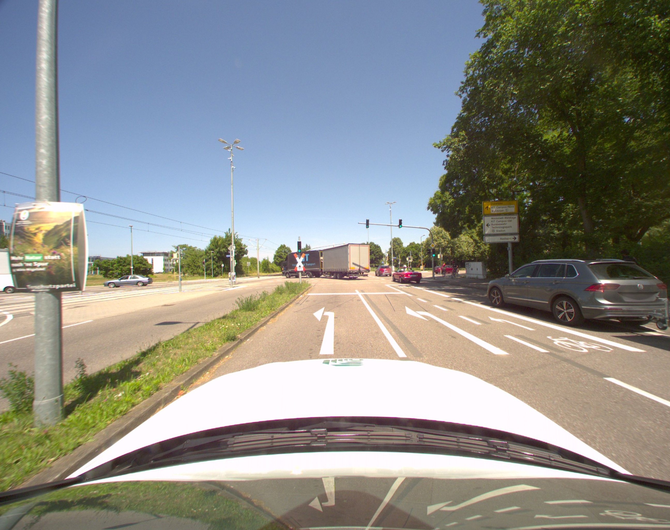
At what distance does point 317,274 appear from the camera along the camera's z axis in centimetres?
3624

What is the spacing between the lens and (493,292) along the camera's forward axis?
8969mm

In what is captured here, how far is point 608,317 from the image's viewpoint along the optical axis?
5346mm

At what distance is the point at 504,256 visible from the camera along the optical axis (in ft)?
62.4

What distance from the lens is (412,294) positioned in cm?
1283

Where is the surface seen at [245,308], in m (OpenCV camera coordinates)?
(-3.04, 1.44, 8.12)

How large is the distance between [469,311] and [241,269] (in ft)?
200

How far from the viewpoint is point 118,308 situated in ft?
35.4

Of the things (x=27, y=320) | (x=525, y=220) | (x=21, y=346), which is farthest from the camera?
(x=525, y=220)

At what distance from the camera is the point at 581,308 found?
587cm

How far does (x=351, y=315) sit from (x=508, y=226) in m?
14.6

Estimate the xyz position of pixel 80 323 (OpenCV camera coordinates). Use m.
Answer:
(-7.86, 1.79, 7.60)

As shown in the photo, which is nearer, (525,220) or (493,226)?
(493,226)

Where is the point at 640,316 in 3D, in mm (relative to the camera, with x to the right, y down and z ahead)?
(6132, 1065, 5105)

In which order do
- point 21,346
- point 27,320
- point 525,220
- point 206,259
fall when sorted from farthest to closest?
point 206,259 > point 525,220 > point 27,320 > point 21,346

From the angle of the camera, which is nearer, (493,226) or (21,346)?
(21,346)

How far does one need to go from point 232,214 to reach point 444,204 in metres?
19.9

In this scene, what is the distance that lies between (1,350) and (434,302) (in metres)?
11.8

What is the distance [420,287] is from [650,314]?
38.5ft

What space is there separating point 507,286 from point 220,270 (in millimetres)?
53558

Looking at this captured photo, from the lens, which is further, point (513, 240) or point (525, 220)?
point (525, 220)

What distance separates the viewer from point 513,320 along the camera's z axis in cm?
666

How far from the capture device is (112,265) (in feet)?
165
